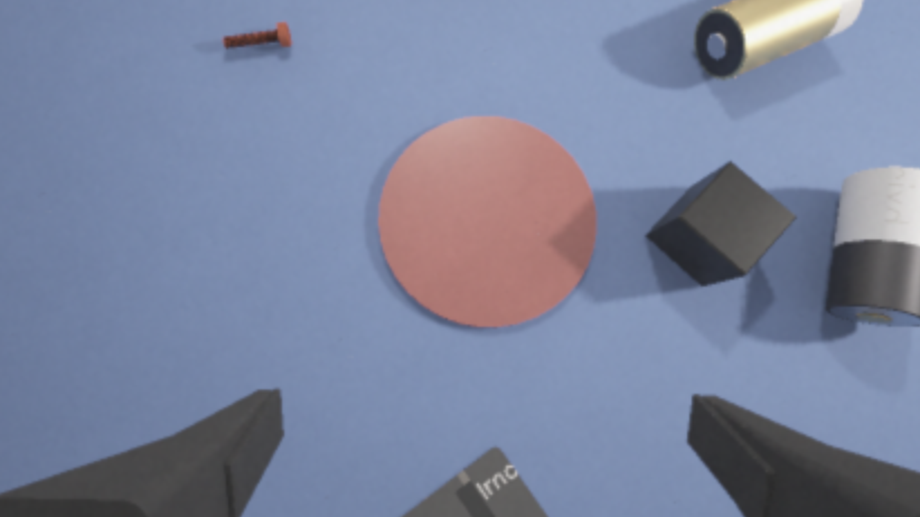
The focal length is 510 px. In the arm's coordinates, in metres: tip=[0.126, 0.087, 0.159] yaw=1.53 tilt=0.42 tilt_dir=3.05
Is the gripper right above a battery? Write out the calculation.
Battery: at (885, 247)
Where the gripper would land: (459, 387)
Error right in the picture ≈ 0.171 m
Error up in the picture ≈ 0.058 m
Picture right, in the arm's axes = (cos(yaw), sin(yaw)) = (cos(1.53), sin(1.53)) = (0.041, 0.999)
Picture up, in the arm's axes = (-sin(yaw), cos(yaw)) = (-0.999, 0.041)
Move = error right · picture right + error up · picture up = 0.171 · (0.041, 0.999) + 0.058 · (-0.999, 0.041) = (-0.051, 0.173) m
Target = tip + move = (0.126, 0.087) + (-0.051, 0.173) = (0.075, 0.260) m
Distance to move = √((-0.051)² + 0.173²) = 0.180 m
Lined up (within 0.02 m)? 0.180 ≥ 0.02, so no
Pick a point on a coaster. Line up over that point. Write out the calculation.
Coaster: at (486, 222)
Where the gripper would land: (459, 387)
Error right in the picture ≈ 0.013 m
Error up in the picture ≈ 0.074 m
Picture right, in the arm's axes = (cos(yaw), sin(yaw)) = (cos(1.53), sin(1.53)) = (0.041, 0.999)
Picture up, in the arm's axes = (-sin(yaw), cos(yaw)) = (-0.999, 0.041)
Move = error right · picture right + error up · picture up = 0.013 · (0.041, 0.999) + 0.074 · (-0.999, 0.041) = (-0.073, 0.016) m
Target = tip + move = (0.126, 0.087) + (-0.073, 0.016) = (0.053, 0.103) m
Distance to move = √((-0.073)² + 0.016²) = 0.075 m
Lined up already (within 0.02 m)? 0.075 ≥ 0.02, so no
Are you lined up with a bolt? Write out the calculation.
Bolt: at (260, 36)
Where the gripper would land: (459, 387)
Error right in the picture ≈ -0.096 m
Error up in the picture ≈ 0.165 m
Picture right, in the arm's axes = (cos(yaw), sin(yaw)) = (cos(1.53), sin(1.53)) = (0.041, 0.999)
Picture up, in the arm's axes = (-sin(yaw), cos(yaw)) = (-0.999, 0.041)
Move = error right · picture right + error up · picture up = -0.096 · (0.041, 0.999) + 0.165 · (-0.999, 0.041) = (-0.169, -0.089) m
Target = tip + move = (0.126, 0.087) + (-0.169, -0.089) = (-0.043, -0.002) m
Distance to move = √((-0.169)² + (-0.089)²) = 0.191 m
Lined up (within 0.02 m)? 0.191 ≥ 0.02, so no
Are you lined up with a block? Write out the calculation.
Block: at (721, 227)
Where the gripper would land: (459, 387)
Error right in the picture ≈ 0.103 m
Error up in the picture ≈ 0.064 m
Picture right, in the arm's axes = (cos(yaw), sin(yaw)) = (cos(1.53), sin(1.53)) = (0.041, 0.999)
Picture up, in the arm's axes = (-sin(yaw), cos(yaw)) = (-0.999, 0.041)
Move = error right · picture right + error up · picture up = 0.103 · (0.041, 0.999) + 0.064 · (-0.999, 0.041) = (-0.060, 0.106) m
Target = tip + move = (0.126, 0.087) + (-0.060, 0.106) = (0.066, 0.193) m
Distance to move = √((-0.060)² + 0.106²) = 0.122 m
Lined up (within 0.02 m)? 0.122 ≥ 0.02, so no
